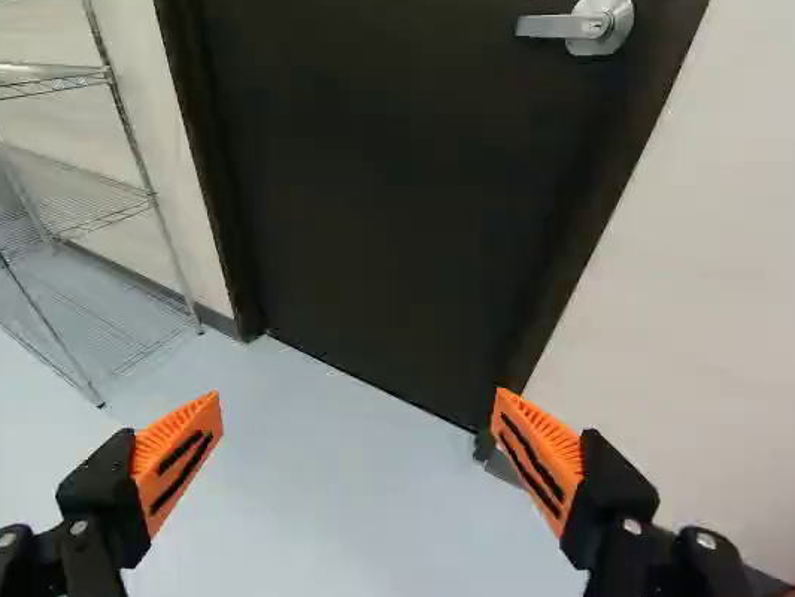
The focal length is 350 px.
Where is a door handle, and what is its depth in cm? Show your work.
Pixel: (595, 29)
Edges: (518, 22), (633, 22)
Size in pixels = 633 - 518 = 115 px
Actual size: about 15.1 cm
Depth = focal length * actual size / size in pixels = 350 * 15.1 / 115 = 46.0 cm
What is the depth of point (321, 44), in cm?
69.8
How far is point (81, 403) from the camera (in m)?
1.23
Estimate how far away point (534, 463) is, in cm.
14.1
